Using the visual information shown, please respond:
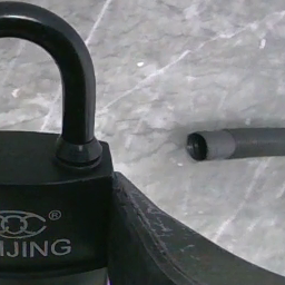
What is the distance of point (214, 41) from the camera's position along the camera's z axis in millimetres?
394

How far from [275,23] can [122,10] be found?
16.0 centimetres

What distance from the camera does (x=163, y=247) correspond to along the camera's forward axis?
91 mm

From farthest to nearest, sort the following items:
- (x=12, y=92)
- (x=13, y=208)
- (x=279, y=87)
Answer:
1. (x=279, y=87)
2. (x=12, y=92)
3. (x=13, y=208)

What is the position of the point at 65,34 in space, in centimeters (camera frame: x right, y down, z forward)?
(-1.8, -2.5, 10.9)

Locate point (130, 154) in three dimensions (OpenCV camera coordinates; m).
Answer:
(-0.010, 0.009, 0.370)

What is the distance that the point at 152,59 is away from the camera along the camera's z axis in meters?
0.358

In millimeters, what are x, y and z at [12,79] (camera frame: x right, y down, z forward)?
(-81, -40, 292)

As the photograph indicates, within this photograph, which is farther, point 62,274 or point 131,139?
point 131,139

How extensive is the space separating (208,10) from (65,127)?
28.5 cm

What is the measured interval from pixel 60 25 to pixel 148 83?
255 mm

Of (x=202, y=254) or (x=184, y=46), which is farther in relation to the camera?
(x=184, y=46)

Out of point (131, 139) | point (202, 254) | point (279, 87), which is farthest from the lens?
point (279, 87)

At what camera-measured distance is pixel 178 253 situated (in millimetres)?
88

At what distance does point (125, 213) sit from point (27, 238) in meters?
0.029

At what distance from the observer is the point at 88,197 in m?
0.125

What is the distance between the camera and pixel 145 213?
109mm

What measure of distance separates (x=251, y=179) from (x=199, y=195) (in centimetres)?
6.4

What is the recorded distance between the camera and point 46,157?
12.9 centimetres

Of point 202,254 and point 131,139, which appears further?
point 131,139

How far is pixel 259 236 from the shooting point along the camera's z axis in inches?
19.78

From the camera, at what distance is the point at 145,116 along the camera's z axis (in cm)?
36.9
